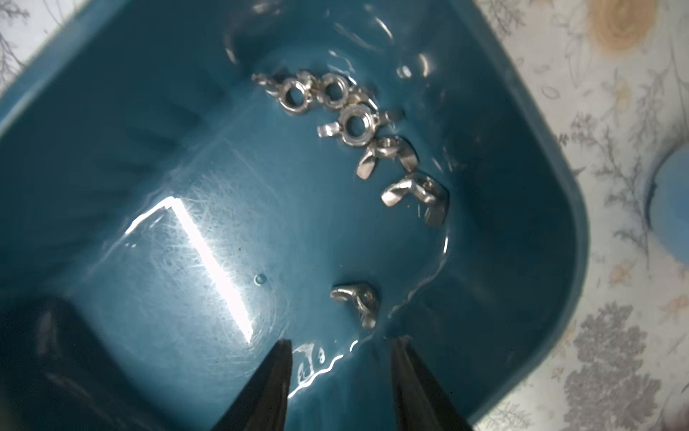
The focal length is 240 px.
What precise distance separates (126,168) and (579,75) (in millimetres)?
246

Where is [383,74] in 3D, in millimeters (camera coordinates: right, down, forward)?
(21, -64, 118)

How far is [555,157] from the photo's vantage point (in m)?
0.076

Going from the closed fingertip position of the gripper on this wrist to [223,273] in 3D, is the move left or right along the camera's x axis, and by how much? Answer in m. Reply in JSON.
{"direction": "left", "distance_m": 0.066}

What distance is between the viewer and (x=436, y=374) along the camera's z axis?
107 mm

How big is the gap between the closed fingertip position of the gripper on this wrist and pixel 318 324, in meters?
0.054

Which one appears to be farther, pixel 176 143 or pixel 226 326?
pixel 226 326

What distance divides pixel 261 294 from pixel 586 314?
22.5 cm

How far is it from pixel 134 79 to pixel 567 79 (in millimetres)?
215

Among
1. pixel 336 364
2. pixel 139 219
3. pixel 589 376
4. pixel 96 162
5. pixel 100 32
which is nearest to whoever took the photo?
pixel 100 32

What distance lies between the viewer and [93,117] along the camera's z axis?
85 millimetres

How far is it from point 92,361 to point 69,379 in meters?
0.011

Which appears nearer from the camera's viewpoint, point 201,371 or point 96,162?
point 96,162

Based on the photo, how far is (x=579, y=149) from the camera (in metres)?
0.149

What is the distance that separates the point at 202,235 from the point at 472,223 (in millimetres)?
147

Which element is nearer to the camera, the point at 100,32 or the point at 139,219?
the point at 100,32

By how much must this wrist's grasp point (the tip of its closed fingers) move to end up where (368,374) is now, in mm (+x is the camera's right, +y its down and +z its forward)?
(16, 36, 47)

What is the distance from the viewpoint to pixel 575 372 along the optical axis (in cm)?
18.1

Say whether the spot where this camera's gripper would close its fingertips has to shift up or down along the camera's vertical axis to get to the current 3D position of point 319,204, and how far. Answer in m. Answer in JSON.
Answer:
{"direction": "up", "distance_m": 0.056}

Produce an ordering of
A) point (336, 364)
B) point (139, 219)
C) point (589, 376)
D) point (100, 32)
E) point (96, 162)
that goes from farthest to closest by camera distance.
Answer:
point (589, 376) > point (336, 364) > point (139, 219) > point (96, 162) > point (100, 32)

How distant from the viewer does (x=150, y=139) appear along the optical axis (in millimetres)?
108

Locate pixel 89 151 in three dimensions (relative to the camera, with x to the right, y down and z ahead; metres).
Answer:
(-0.097, -0.023, 0.093)

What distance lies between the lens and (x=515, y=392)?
177 mm

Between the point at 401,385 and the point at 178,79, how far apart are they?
0.447 ft

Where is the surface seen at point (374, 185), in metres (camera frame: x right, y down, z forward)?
(0.018, -0.015, 0.134)

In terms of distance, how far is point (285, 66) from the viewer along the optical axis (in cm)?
11.7

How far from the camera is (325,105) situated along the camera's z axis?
0.396 feet
